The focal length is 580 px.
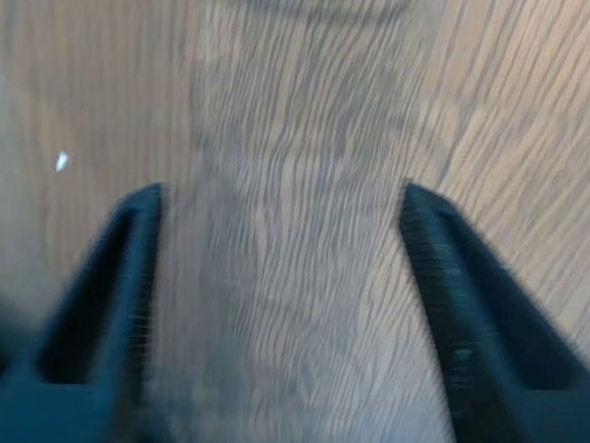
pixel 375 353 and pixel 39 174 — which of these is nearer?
pixel 39 174

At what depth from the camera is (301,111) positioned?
34.7 cm

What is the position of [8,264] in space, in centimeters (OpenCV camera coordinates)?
(-24.0, 3.6, 46.0)

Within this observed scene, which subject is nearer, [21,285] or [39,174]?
[39,174]

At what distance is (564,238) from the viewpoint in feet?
1.281

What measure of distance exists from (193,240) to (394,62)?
0.190 m

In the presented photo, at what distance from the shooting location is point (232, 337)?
0.483m

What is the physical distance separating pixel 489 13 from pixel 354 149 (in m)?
0.104

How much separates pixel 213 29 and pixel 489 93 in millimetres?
157

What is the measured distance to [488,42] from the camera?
31.3 cm

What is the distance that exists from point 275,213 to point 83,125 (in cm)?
14.0

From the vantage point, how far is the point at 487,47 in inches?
12.39

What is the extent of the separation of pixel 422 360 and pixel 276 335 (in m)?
0.121

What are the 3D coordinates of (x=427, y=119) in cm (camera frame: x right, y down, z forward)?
(7.5, -5.9, 34.4)

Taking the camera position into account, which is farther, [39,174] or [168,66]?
[39,174]

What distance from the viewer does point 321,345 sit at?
1.570ft

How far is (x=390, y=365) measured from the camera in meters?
0.487

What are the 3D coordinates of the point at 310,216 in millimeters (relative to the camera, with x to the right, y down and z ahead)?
(9, -4, 396)

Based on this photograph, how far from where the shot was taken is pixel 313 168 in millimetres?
371

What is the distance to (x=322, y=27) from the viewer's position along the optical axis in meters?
0.314

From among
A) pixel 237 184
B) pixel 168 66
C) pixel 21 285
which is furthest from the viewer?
pixel 21 285

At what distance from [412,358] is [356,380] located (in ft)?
0.180

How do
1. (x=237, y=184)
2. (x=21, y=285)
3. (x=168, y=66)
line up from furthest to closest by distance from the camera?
(x=21, y=285) > (x=237, y=184) > (x=168, y=66)
